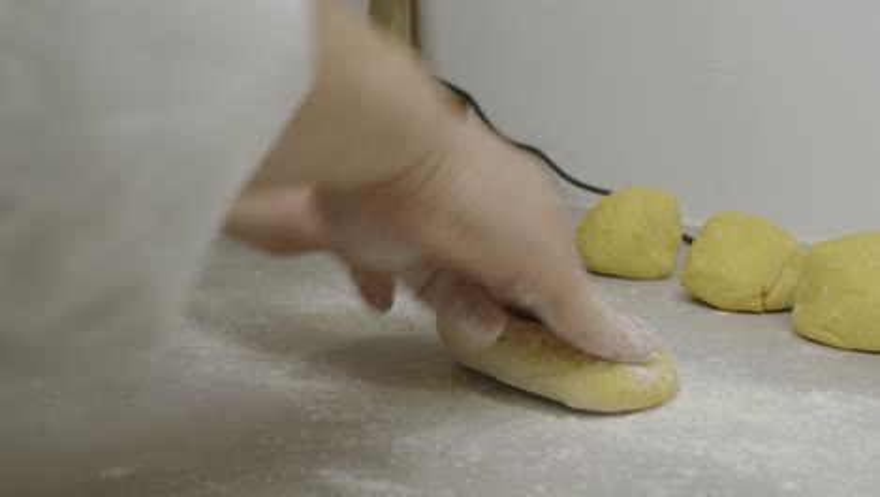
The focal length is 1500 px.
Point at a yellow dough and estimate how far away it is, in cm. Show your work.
Position in the image: (566, 369)
Edges: (440, 339), (674, 394)
Span in pixels = sqrt((674 - 440)**2 + (394 - 339)**2) = 240 px
Physical span ~ 14.0 cm
Distance = focal length * physical span / span in pixels = 1500 * 14.0 / 240 = 87.5 cm
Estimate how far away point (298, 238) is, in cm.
85.8
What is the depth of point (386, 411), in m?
0.88
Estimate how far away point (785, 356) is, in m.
0.97
